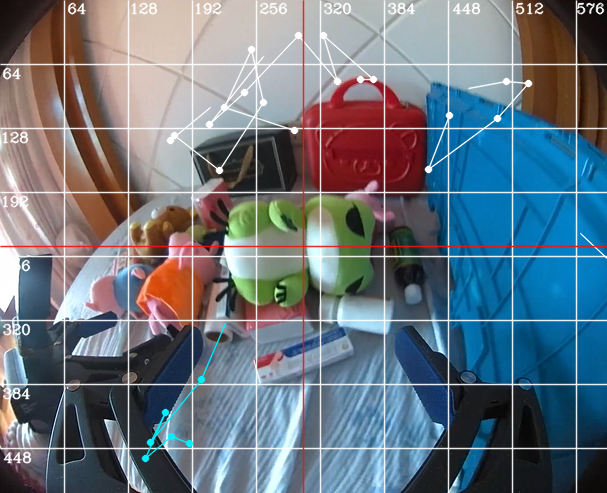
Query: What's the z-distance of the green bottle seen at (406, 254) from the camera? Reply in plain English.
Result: From the lens, the green bottle seen at (406, 254) is about 357 mm away.
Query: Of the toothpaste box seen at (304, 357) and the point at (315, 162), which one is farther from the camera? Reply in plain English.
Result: In this photo, of the point at (315, 162) and the toothpaste box seen at (304, 357), the more distant one is the point at (315, 162).
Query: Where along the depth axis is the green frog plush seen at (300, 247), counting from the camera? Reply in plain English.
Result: From where the picture was taken, the green frog plush seen at (300, 247) is about 293 mm away.
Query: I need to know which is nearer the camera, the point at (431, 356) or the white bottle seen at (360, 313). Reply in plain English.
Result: Between the point at (431, 356) and the white bottle seen at (360, 313), the one that comes first in depth is the point at (431, 356).
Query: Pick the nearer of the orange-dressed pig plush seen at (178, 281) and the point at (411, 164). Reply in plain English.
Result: Of the point at (411, 164) and the orange-dressed pig plush seen at (178, 281), the one nearer the lens is the orange-dressed pig plush seen at (178, 281).
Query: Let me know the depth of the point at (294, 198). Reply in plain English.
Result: In camera coordinates, the point at (294, 198) has a depth of 609 mm.
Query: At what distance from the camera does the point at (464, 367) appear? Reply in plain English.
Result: From the lens, the point at (464, 367) is about 242 mm away.
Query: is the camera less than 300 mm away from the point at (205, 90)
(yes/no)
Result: No
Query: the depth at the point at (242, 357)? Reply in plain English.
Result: The depth of the point at (242, 357) is 332 mm.
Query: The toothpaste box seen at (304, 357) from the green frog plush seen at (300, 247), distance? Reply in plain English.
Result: From the toothpaste box seen at (304, 357) to the green frog plush seen at (300, 247) it is 145 mm.
